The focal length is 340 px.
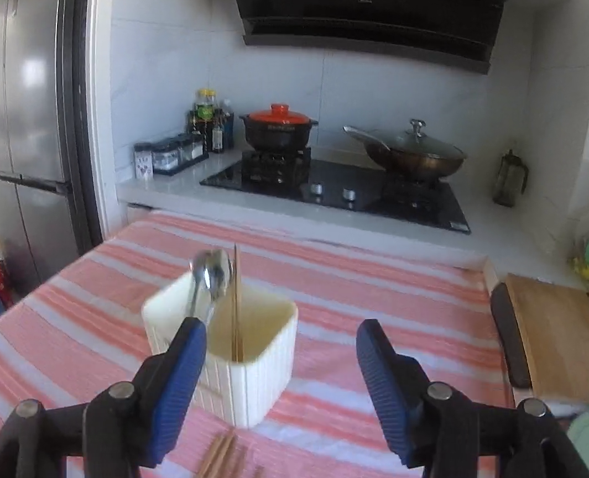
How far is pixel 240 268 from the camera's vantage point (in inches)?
27.15

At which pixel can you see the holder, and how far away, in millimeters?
(252,365), 318 millimeters

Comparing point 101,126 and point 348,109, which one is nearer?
point 101,126

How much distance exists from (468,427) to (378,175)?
1.14m

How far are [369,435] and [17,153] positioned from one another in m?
1.42

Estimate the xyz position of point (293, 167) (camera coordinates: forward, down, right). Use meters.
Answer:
(1.047, -0.222, -0.001)

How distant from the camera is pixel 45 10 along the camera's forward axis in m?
0.67

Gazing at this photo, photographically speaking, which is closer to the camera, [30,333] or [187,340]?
[187,340]

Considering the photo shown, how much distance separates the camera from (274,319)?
0.42 m

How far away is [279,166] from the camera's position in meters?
1.04

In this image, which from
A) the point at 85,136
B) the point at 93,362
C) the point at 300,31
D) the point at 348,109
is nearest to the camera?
the point at 93,362

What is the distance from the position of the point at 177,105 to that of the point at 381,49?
75.4 cm

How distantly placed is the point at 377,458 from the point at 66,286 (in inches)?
24.25

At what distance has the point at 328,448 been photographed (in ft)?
1.15

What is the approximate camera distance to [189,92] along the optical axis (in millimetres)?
1184

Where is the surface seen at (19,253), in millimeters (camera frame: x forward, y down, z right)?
(1241, 76, -1315)

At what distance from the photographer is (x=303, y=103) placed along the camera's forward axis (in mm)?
1247

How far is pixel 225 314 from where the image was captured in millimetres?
428
